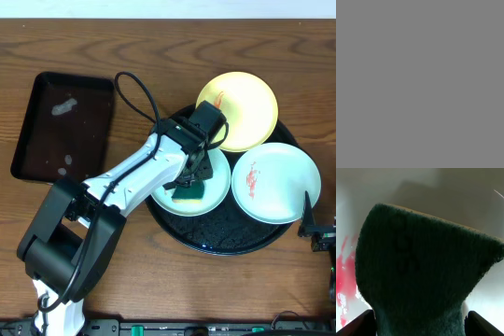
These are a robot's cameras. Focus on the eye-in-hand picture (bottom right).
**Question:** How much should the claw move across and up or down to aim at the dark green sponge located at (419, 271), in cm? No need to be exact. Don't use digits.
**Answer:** zero centimetres to the right, three centimetres up

